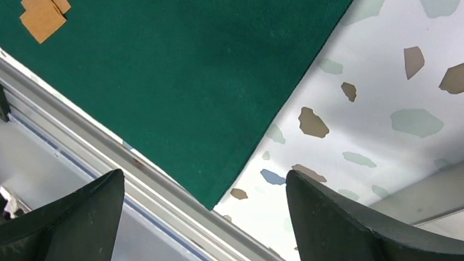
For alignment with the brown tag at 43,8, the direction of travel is left.
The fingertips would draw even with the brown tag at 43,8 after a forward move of 5.6 inches.
